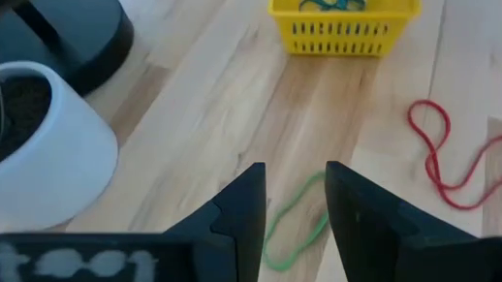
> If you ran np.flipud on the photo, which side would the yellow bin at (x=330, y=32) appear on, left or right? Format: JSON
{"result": "right"}
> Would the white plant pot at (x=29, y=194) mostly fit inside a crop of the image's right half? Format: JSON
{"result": "no"}
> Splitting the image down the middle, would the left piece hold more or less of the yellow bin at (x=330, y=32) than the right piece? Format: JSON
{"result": "less"}
